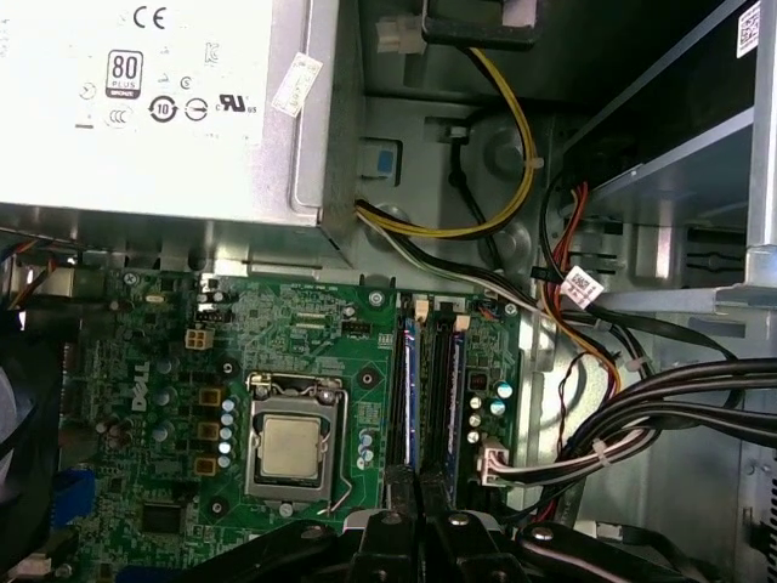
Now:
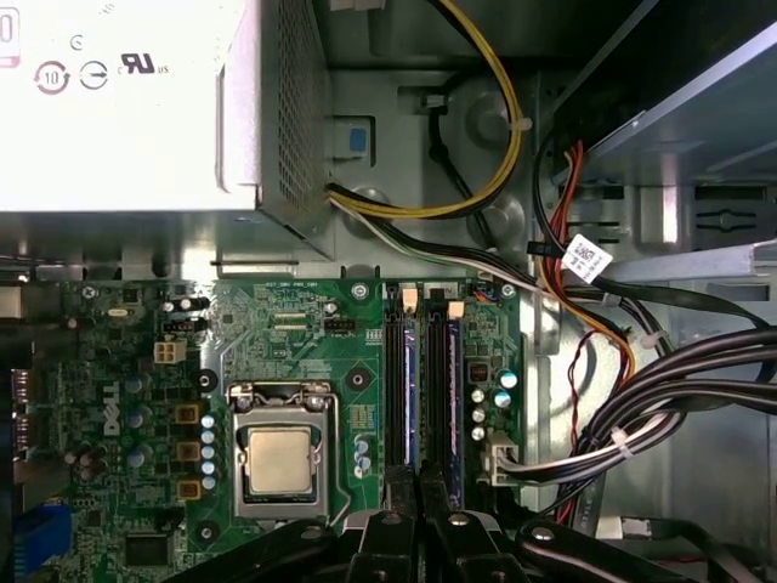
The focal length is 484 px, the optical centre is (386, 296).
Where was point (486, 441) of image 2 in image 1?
[479, 444]
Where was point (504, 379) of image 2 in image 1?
[500, 390]
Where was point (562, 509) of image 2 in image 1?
[544, 509]
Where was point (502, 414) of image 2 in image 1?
[496, 422]
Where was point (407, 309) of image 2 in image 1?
[418, 318]
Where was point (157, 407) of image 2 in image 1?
[182, 388]
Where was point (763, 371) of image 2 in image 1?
[730, 398]
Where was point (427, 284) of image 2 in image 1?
[438, 297]
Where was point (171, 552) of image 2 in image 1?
[183, 522]
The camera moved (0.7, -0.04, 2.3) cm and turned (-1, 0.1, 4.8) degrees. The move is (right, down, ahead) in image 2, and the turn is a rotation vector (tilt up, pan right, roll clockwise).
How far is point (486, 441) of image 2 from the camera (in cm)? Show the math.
Same point in image 1: (479, 444)
Lens distortion: small
Without the rotation = (479, 444) rotated by (1, -0.1, -4.8) degrees = (489, 427)
Parallax in y = 427 - 441 = -14 px
Pixels from centre = 427 - 296 = 131 px
Depth = (focal length * move down - pixels from centre * move ahead) / parallax = (484 * (-0.04) - 131 * 2.3) / (-14) = (-19.36 - 301.3) / (-14) = -320.66 / (-14) = 22.9 cm
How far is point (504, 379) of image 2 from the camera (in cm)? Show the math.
Same point in image 1: (500, 390)
Lens distortion: small
Without the rotation = (500, 390) rotated by (1, -0.1, -4.8) degrees = (506, 371)
Parallax in y = 371 - 379 = -8 px, too small to triangulate
Estimated depth: about 22.8 cm
